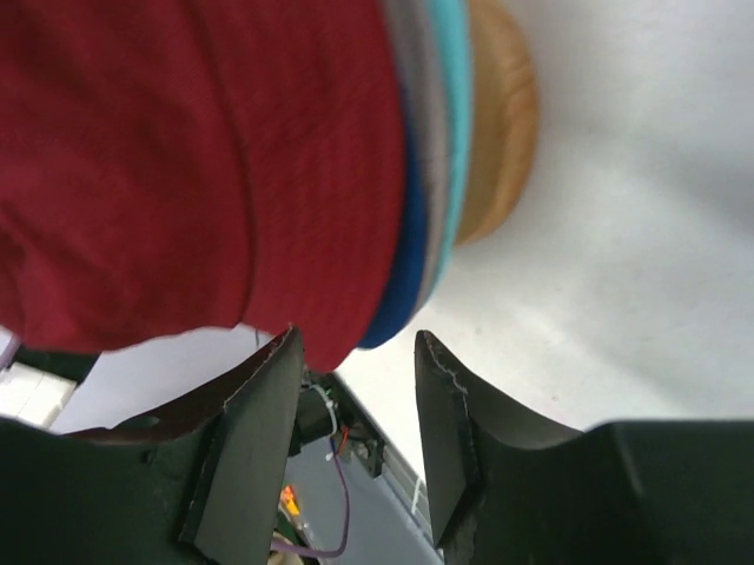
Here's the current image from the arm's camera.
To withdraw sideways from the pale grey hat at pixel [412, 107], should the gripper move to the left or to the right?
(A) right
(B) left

(B)

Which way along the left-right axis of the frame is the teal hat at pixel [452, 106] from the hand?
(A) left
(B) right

(B)

